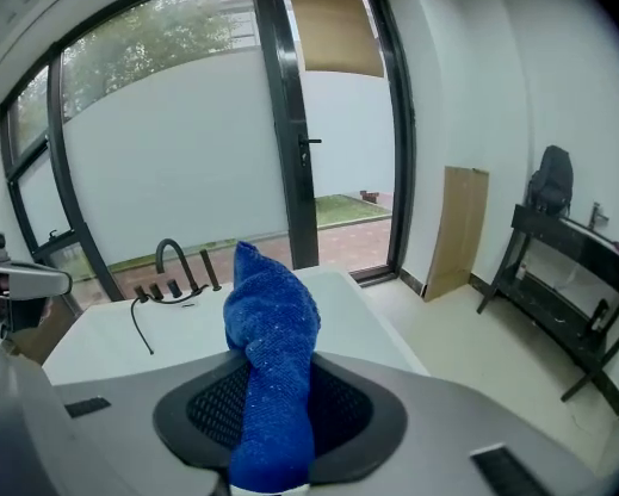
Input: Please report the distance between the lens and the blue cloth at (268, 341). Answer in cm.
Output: Somewhere near 8.3cm.
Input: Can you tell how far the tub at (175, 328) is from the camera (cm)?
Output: Looks like 64.4cm.
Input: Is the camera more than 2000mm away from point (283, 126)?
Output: No.
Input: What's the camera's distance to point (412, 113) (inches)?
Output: I'd estimate 41.5in.
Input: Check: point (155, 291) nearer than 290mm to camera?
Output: No.
